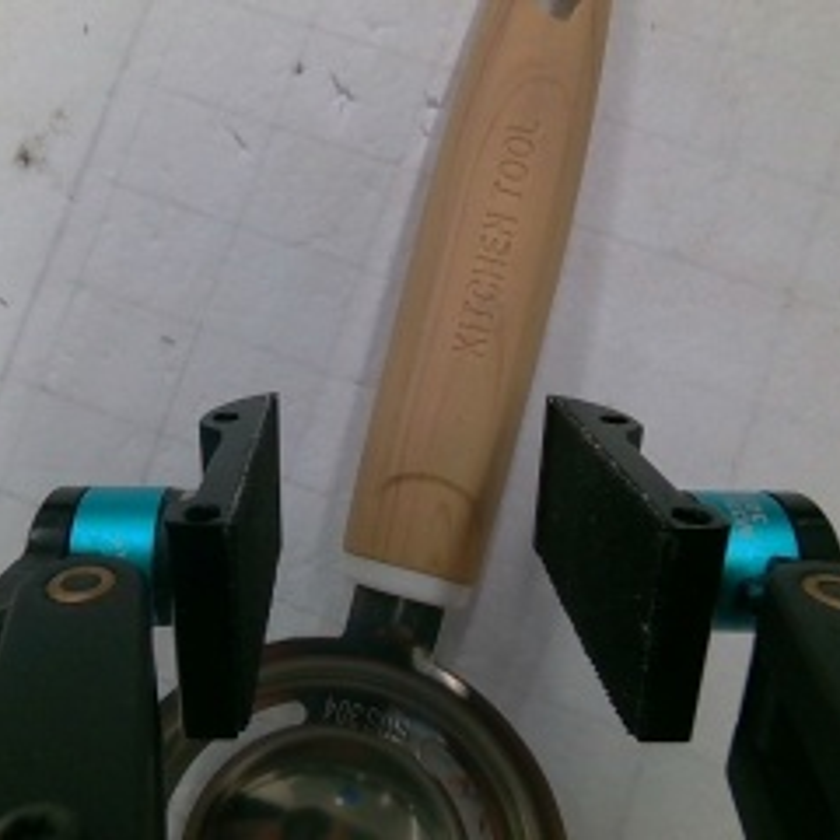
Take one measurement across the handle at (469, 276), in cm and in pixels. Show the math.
Physical size ≈ 2.3 cm
Opposite edges: (410, 261), (552, 298)
Size in pixels = √((552 − 410)² + (298 − 261)²) = 147 px
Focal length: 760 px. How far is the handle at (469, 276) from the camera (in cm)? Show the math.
Distance from the camera = focal length × physical size / size in pixels = 760 × 2.3 / 147 = 11.9 cm
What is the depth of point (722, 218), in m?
0.13
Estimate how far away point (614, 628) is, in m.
0.08
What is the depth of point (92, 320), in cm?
13.4
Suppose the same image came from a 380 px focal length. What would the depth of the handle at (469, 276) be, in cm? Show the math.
Distance from the camera = focal length × physical size / size in pixels = 380 × 2.3 / 147 = 5.9 cm
